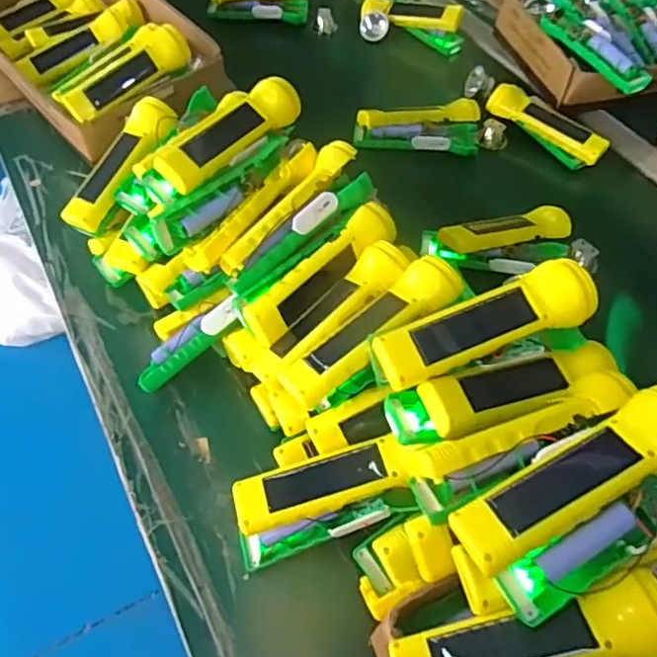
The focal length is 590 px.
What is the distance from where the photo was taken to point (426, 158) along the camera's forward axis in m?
0.875

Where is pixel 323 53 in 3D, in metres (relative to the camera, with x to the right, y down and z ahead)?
(-0.011, -0.500, 1.059)

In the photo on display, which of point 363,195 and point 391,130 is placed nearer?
point 363,195

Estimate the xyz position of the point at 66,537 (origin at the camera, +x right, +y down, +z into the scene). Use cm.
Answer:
(-60.0, 47.8, 133.4)

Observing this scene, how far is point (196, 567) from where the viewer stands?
1.614ft

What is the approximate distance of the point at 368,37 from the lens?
1.009 metres

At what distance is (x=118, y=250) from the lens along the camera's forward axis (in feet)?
1.980

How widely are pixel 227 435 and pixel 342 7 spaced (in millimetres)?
930

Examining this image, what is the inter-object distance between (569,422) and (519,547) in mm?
99

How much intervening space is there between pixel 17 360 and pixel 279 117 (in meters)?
1.158

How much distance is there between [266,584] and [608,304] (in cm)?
47.5

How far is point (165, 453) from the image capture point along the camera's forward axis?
0.539 m

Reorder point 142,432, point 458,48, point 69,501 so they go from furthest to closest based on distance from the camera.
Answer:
point 69,501
point 458,48
point 142,432

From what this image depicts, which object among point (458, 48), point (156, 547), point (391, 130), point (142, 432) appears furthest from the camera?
point (458, 48)

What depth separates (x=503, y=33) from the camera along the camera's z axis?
0.923 metres

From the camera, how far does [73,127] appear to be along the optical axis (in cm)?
72.7

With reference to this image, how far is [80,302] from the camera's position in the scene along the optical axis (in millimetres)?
625

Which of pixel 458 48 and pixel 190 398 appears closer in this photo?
pixel 190 398

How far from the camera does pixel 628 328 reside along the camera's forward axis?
652 millimetres

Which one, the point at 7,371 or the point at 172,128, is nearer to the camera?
the point at 172,128

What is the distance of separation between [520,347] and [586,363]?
0.059m

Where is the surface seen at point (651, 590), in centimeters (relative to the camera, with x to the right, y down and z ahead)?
(18.5, 15.1, 35.5)

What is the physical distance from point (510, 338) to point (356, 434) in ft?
0.481
